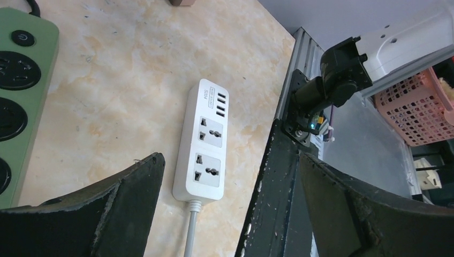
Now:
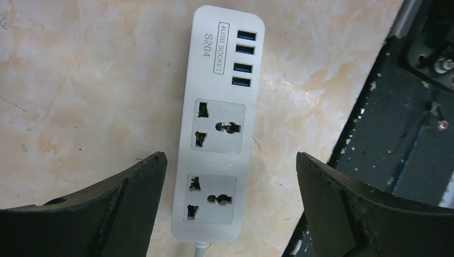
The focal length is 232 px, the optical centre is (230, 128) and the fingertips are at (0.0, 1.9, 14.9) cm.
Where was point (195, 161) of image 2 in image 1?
[199, 146]
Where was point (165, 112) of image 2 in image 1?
[171, 127]
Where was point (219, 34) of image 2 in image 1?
[210, 91]
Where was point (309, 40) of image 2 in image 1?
[242, 111]
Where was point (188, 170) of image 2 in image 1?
[196, 150]
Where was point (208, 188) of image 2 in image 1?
[206, 163]
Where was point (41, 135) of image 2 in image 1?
[92, 123]
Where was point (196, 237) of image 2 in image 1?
[200, 192]
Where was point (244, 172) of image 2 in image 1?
[224, 158]
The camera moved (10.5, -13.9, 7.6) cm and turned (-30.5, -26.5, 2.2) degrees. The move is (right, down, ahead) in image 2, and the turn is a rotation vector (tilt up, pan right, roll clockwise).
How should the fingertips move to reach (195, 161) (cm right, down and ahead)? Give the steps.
Match in image 1: (199, 146)
Lens distortion: small
Corrected for the turn = (199, 146) rotated by (30.5, 26.5, -2.2) degrees = (313, 8)
Parallax in y = 8 − 161 = -153 px
Pixels from centre = 8 − 128 = -120 px
Depth = (focal length × move down − pixels from centre × move ahead) / parallax = (232 × (-13.9) − (-120) × 7.6) / (-153) = (-3224.8 − (-912)) / (-153) = -2312.8 / (-153) = 15.1 cm
Right of the camera = (x − centre x) × depth / focal length = (195 − 230) × 15.1 / 232 = -2.3 cm
Down from the camera = (y − centre y) × depth / focal length = (161 − 128) × 15.1 / 232 = 2.1 cm
Offset = (right, down, depth) − fingertips = (-2.3, 2.1, 15.1) − (0.0, 1.9, 14.9) = (-2.3, 0.2, 0.2) cm
Between the fingers? maybe
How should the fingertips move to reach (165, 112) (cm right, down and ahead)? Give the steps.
Match in image 1: (171, 127)
Lens distortion: small
Corrected for the turn = (171, 127) rotated by (30.5, 26.5, -2.2) degrees = (280, -11)
Parallax in y = -11 − 112 = -123 px
Pixels from centre = -11 − 128 = -139 px
Depth = (focal length × move down − pixels from centre × move ahead) / parallax = (232 × (-13.9) − (-139) × 7.6) / (-123) = (-3224.8 − (-1056.4)) / (-123) = -2168.4 / (-123) = 17.6 cm
Right of the camera = (x − centre x) × depth / focal length = (165 − 230) × 17.6 / 232 = -4.9 cm
Down from the camera = (y − centre y) × depth / focal length = (112 − 128) × 17.6 / 232 = -1.2 cm
Offset = (right, down, depth) − fingertips = (-4.9, -1.2, 17.6) − (0.0, 1.9, 14.9) = (-4.9, -3.1, 2.7) cm
Between the fingers? no
